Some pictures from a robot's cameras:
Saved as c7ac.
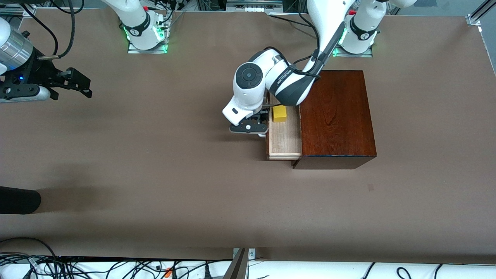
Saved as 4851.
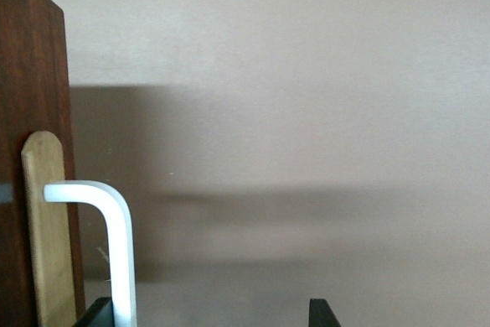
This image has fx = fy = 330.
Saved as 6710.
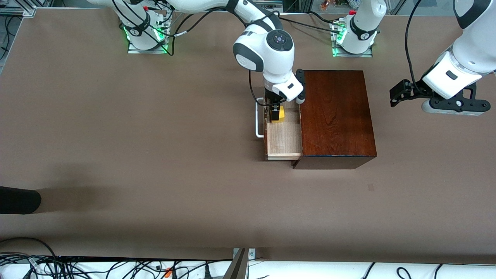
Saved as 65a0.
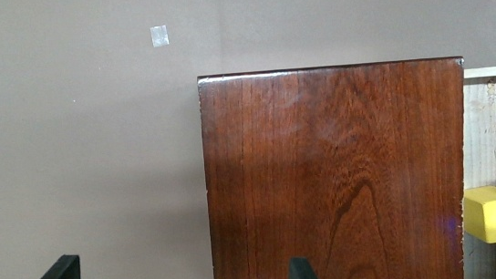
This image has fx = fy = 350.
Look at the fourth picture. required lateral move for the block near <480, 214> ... Right.
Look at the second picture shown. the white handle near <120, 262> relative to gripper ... Left 3.8 cm, up 3.1 cm, back 2.5 cm.
